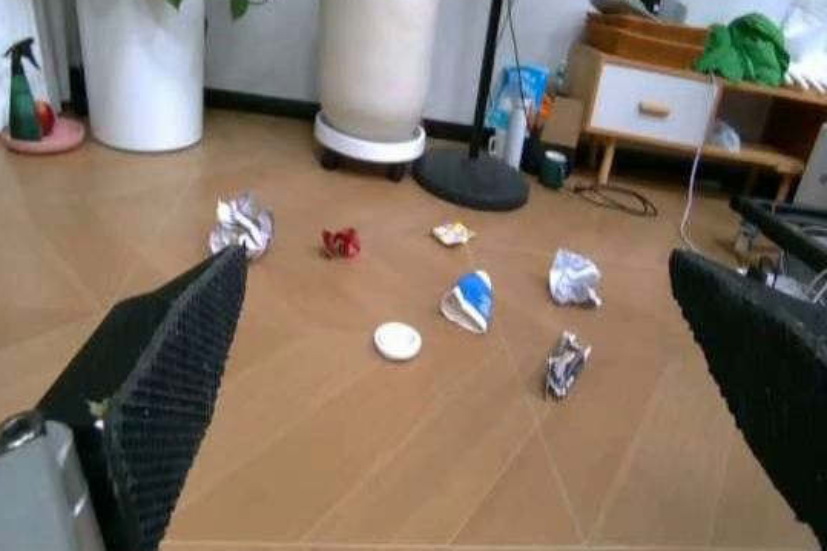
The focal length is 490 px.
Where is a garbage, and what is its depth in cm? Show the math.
Location: (574, 275)
Endpoints: (550, 276), (599, 278)
Span in the image = sqrt((599 - 550)^2 + (278 - 276)^2) = 49 px
True span ≈ 11.9 cm
Depth = focal length * true span / span in the image = 490 * 11.9 / 49 = 119.0 cm
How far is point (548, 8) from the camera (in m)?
2.057
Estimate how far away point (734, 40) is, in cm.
196.7
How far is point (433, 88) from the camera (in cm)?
211.1
